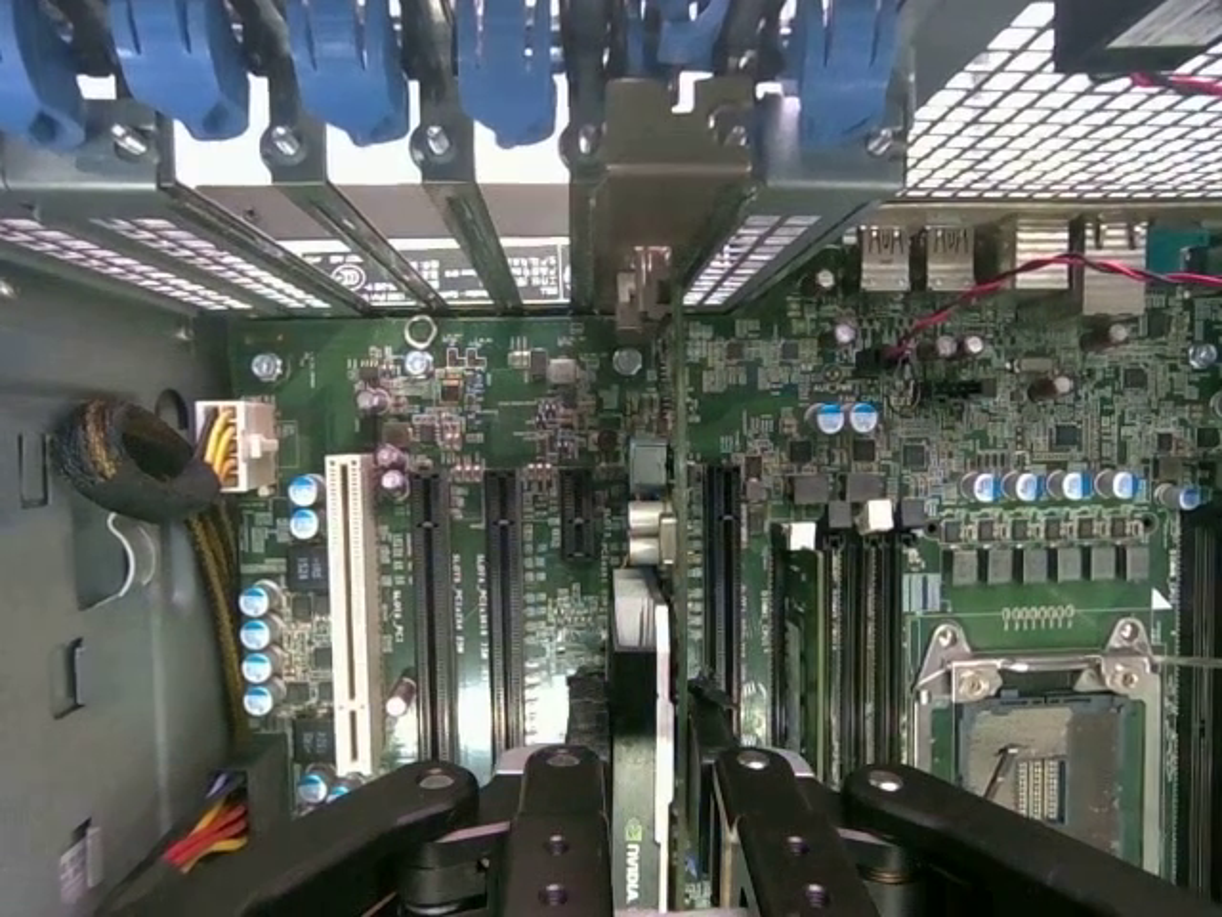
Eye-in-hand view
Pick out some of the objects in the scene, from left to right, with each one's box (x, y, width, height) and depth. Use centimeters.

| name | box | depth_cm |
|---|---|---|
| black cable bundle | [53, 399, 168, 124] | 14.7 |
| blue plastic clip | [109, 0, 141, 139] | 8.7 |
| white power connector | [195, 399, 84, 94] | 19.1 |
| green motherboard | [231, 294, 991, 581] | 21.9 |
| blue capacitor | [239, 581, 44, 36] | 20.5 |
| blue plastic clip | [286, 0, 123, 147] | 8.8 |
| blue capacitor | [286, 474, 39, 34] | 20.5 |
| blue capacitor | [288, 508, 33, 33] | 20.5 |
| white PCI slot | [325, 455, 59, 321] | 20.3 |
| black expansion slot | [409, 474, 49, 286] | 21.3 |
| blue plastic clip | [456, 0, 102, 149] | 9.2 |
| black expansion slot | [483, 472, 42, 285] | 21.2 |
| black expansion slot | [558, 468, 42, 94] | 21.2 |
| blue plastic clip | [653, 0, 76, 71] | 9.5 |
| black expansion slot | [703, 466, 40, 237] | 21.3 |
| blue plastic clip | [787, 0, 112, 149] | 9.1 |
| blue capacitor | [848, 403, 32, 33] | 21.2 |
| black expansion slot | [1165, 508, 57, 392] | 22.4 |

